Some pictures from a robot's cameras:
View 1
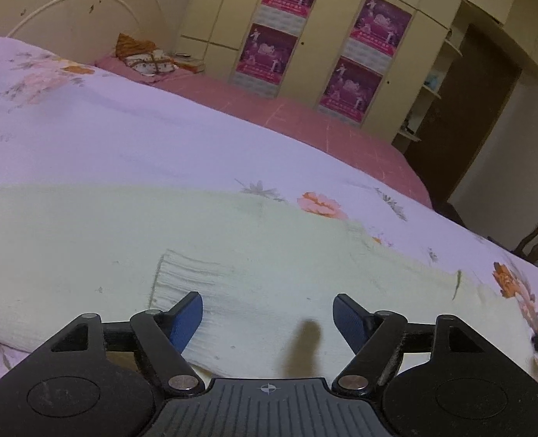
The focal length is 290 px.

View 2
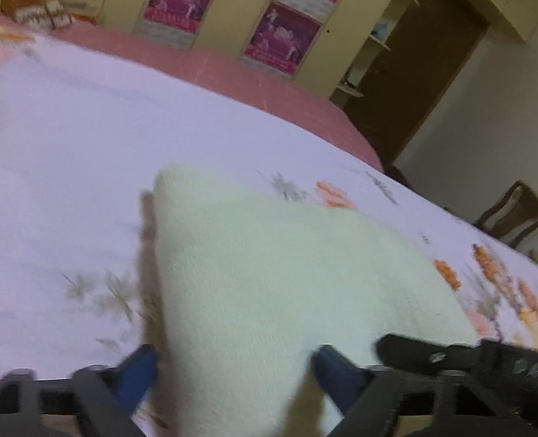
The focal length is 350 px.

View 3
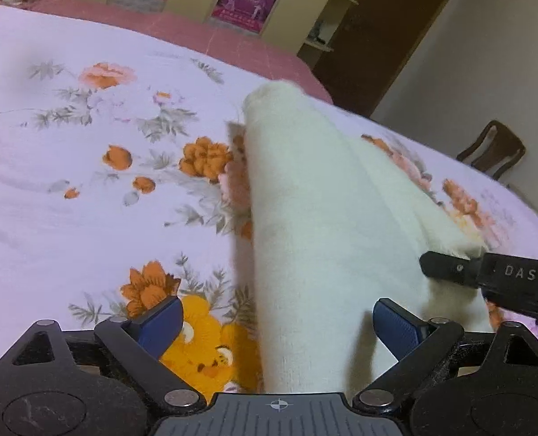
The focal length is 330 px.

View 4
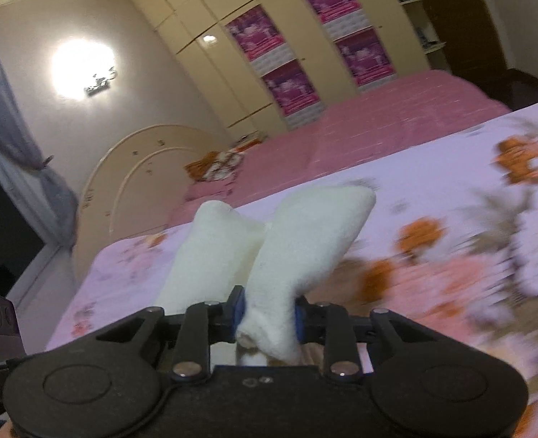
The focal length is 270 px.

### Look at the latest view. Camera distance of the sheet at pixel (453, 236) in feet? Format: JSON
{"result_ft": 0.7}

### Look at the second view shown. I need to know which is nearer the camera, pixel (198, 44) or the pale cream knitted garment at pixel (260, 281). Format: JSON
{"result": "pale cream knitted garment at pixel (260, 281)"}

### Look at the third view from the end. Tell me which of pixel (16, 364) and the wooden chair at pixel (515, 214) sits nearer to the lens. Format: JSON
{"result": "pixel (16, 364)"}

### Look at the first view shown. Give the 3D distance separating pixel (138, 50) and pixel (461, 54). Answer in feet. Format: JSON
{"result_ft": 8.8}

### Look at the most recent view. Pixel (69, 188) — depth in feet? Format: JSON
{"result_ft": 3.7}

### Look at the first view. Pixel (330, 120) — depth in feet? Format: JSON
{"result_ft": 5.6}

